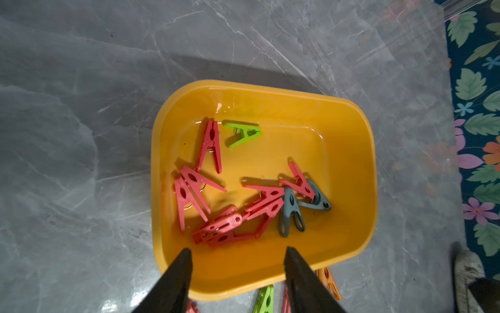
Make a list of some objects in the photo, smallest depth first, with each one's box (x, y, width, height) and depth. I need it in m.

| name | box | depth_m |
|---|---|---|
| red clothespin | [174, 177, 34, 56] | 0.183 |
| red clothespin | [192, 206, 51, 38] | 0.184 |
| red clothespin | [180, 165, 47, 49] | 0.189 |
| red clothespin | [208, 230, 46, 17] | 0.195 |
| red clothespin | [196, 120, 26, 54] | 0.200 |
| green clothespin | [223, 123, 39, 25] | 0.213 |
| red clothespin | [243, 185, 41, 27] | 0.214 |
| red clothespin | [254, 198, 30, 41] | 0.218 |
| red clothespin | [243, 197, 41, 23] | 0.219 |
| gray clothespin | [279, 187, 26, 51] | 0.222 |
| red clothespin | [279, 162, 36, 37] | 0.233 |
| gray clothespin | [298, 179, 34, 33] | 0.239 |
| yellow plastic bin | [151, 80, 227, 221] | 0.257 |

